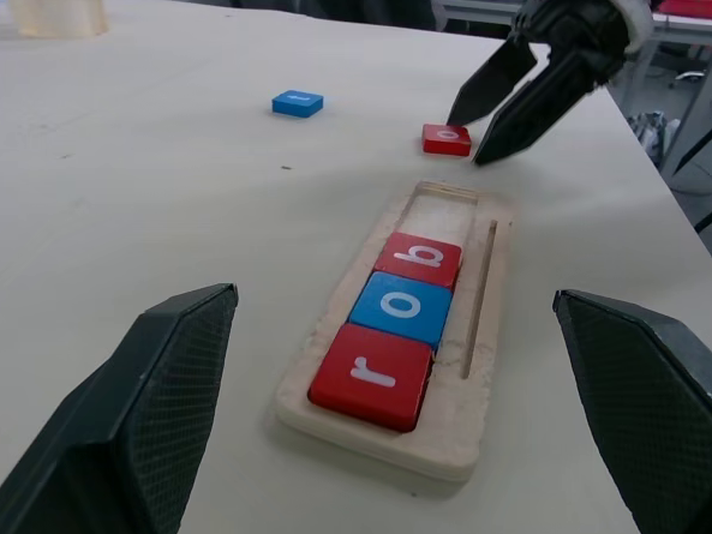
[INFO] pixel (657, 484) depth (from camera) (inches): 2.6
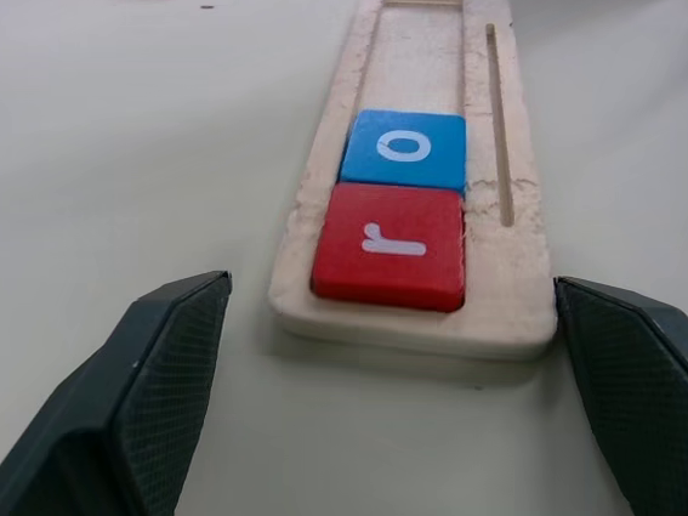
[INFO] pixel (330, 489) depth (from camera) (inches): 3.1
